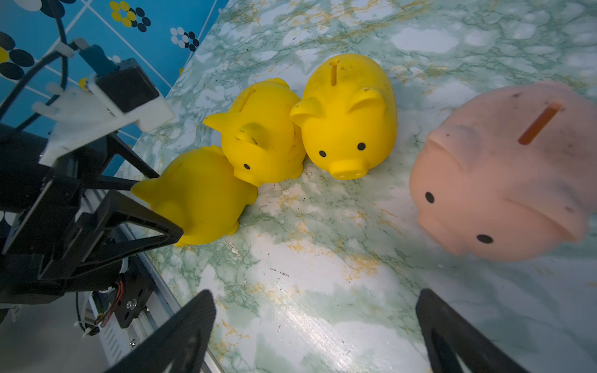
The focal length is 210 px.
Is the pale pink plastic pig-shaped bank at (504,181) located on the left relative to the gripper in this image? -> No
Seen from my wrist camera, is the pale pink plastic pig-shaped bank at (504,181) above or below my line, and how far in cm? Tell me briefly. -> Move 4 cm up.
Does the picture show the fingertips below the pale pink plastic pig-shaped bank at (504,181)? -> Yes.
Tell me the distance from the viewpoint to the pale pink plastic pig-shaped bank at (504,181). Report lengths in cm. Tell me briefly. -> About 11 cm.
